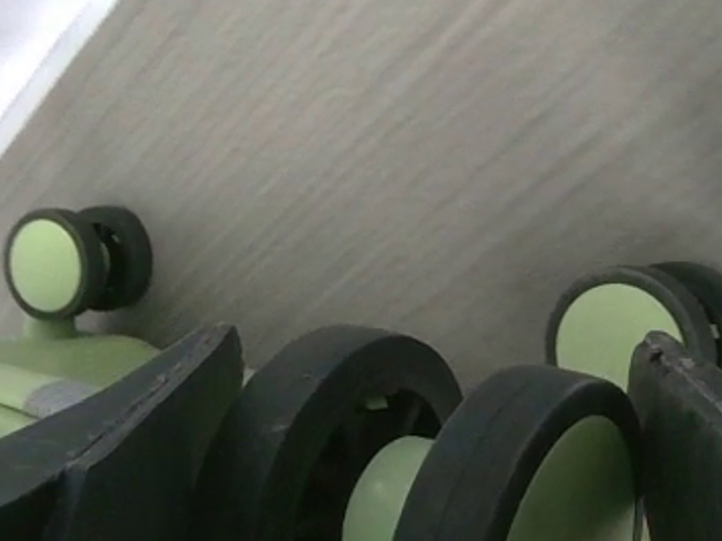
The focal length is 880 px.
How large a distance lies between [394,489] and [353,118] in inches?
10.90

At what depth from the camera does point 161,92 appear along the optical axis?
0.45 metres

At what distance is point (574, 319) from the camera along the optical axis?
0.28m

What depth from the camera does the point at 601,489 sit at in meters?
0.12

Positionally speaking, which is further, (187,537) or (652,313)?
(652,313)

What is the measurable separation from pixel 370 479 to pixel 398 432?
13mm

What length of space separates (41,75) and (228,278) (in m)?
0.18

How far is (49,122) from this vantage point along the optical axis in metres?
0.51

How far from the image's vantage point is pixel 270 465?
4.50 inches

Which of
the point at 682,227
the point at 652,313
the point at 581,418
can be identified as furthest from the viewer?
the point at 682,227

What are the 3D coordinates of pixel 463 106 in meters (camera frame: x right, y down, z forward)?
(0.042, -0.066, 0.346)

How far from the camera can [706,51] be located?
0.29m

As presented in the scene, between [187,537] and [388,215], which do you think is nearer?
[187,537]

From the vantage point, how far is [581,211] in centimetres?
32.0

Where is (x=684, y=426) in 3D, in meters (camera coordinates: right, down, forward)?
(0.041, 0.020, 0.107)

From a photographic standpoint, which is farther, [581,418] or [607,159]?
[607,159]

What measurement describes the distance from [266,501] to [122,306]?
373mm

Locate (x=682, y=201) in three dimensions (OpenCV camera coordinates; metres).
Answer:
(0.113, -0.024, 0.297)

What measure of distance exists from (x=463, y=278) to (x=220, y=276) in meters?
0.14

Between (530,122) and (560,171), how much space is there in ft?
0.07

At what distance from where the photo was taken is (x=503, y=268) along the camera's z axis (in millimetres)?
342

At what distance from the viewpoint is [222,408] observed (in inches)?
5.28

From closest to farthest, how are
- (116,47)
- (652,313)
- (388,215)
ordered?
(652,313) < (388,215) < (116,47)
